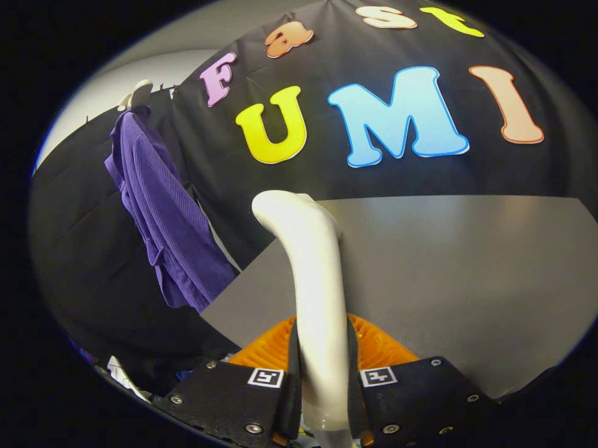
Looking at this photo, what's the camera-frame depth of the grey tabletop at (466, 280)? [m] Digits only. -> 0.130
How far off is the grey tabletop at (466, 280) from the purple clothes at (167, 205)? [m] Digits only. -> 0.440
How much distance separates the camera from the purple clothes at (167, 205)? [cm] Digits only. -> 31.4
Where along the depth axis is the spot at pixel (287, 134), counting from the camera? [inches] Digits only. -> 25.5
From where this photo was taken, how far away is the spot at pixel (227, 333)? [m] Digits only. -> 0.180
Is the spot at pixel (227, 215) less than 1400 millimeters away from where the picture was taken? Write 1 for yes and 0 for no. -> 1
